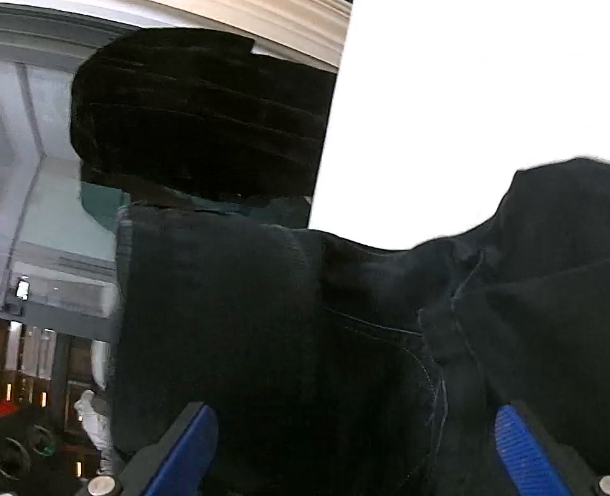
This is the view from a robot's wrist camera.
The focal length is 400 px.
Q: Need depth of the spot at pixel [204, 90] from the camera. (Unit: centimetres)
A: 113.4 centimetres
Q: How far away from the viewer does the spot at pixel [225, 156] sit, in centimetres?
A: 120.9 centimetres
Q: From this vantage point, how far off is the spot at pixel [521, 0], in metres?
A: 0.299 metres
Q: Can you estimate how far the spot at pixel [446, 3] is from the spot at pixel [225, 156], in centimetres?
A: 89.7 centimetres
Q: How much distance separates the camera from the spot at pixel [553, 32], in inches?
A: 10.1 inches
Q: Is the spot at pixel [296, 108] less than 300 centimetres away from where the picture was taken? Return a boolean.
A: True
